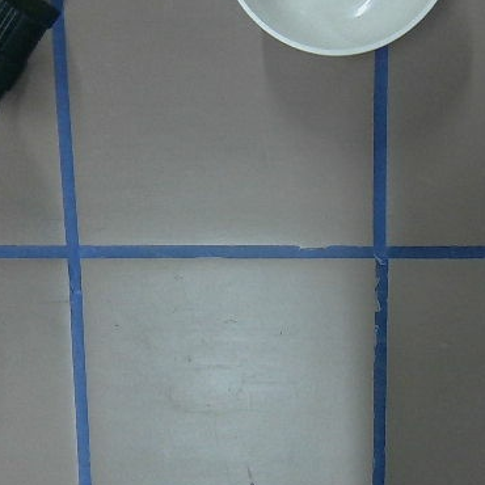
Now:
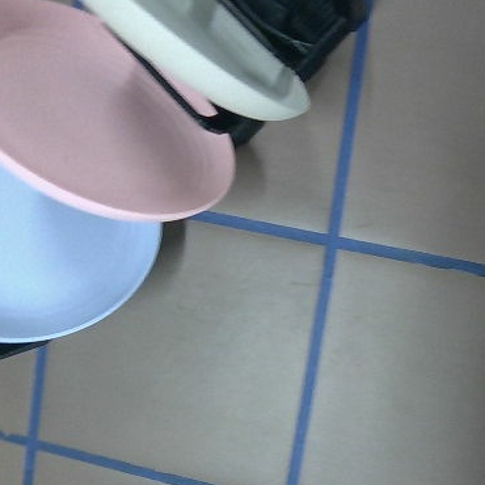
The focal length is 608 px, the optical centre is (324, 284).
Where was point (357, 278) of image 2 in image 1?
[106, 285]
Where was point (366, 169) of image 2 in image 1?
[90, 170]
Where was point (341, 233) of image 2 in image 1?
[80, 242]
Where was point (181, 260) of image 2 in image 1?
out of view
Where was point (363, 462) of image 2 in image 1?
[156, 473]
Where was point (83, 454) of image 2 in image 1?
out of view
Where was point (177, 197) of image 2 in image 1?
out of view
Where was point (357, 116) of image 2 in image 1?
[68, 117]
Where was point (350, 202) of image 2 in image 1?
[82, 207]
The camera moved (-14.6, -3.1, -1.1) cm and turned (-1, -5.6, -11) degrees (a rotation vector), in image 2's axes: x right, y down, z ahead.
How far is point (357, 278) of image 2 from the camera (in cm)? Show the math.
Match in image 1: (106, 285)
Lens distortion: small
Without the rotation = (106, 285) rotated by (1, 5.6, 11) degrees = (175, 240)
Shift in x = 175 - 357 = -182 px
Pixels from centre = 175 - 324 = -149 px
Depth = (focal length * move right - pixels from centre * move ahead) / shift = (608 * (-14.6) - (-149) * (-1.1)) / (-182) = (-8876.8 - 163.9) / (-182) = -9040.7 / (-182) = 49.7 cm
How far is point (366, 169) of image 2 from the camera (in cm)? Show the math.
Match in image 1: (90, 170)
Lens distortion: small
Without the rotation = (90, 170) rotated by (1, 5.6, 11) degrees = (181, 127)
Shift in x = 181 - 366 = -185 px
Pixels from centre = 181 - 324 = -143 px
Depth = (focal length * move right - pixels from centre * move ahead) / shift = (608 * (-14.6) - (-143) * (-1.1)) / (-185) = (-8876.8 - 157.3) / (-185) = -9034.1 / (-185) = 48.8 cm
